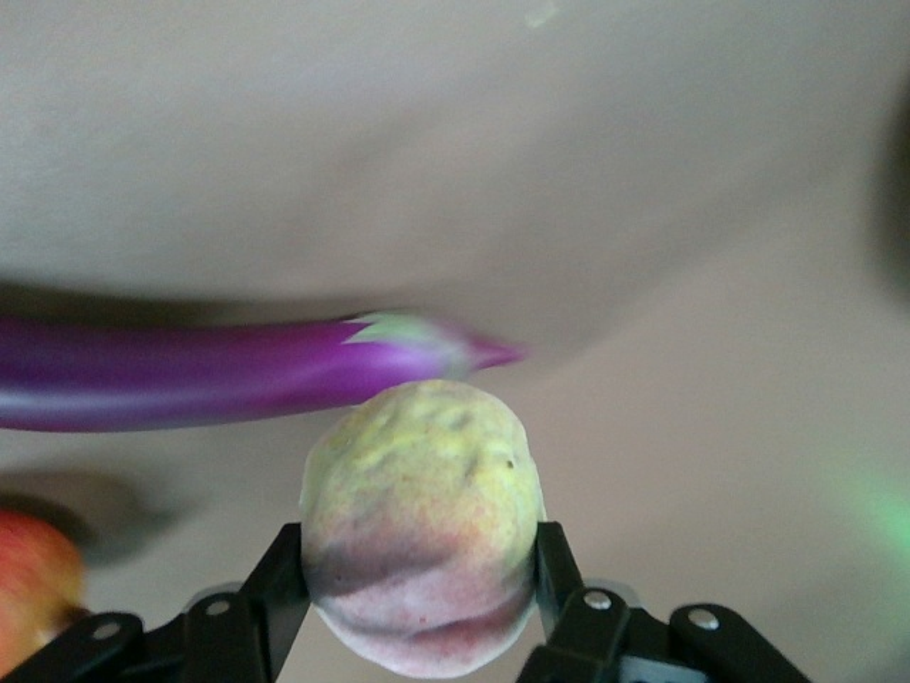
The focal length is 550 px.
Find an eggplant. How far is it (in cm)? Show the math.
Position in the image: (199, 373)
Edges: (259, 325), (261, 417)
Size in the image = √((261 - 259)² + (417 - 325)²) = 92 px
Real size ≈ 3.7 cm
Depth = focal length × real size / size in the image = 550 × 3.7 / 92 = 22.1 cm
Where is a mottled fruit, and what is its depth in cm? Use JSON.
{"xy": [425, 520], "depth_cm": 12.7}
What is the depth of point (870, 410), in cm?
33.2
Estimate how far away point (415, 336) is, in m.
0.235
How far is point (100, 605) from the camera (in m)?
0.288
